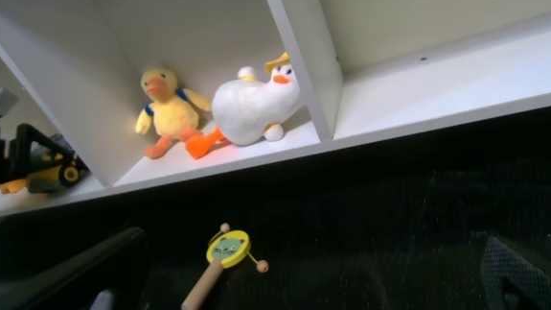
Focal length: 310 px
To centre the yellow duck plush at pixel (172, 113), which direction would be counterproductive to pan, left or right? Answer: right
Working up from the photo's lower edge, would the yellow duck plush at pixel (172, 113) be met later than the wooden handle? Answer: yes
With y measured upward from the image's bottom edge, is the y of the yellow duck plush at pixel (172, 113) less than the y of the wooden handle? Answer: no
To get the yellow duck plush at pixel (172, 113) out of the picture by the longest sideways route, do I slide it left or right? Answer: right
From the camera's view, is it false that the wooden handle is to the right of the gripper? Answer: yes
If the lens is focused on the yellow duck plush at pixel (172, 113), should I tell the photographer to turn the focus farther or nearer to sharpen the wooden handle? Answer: nearer
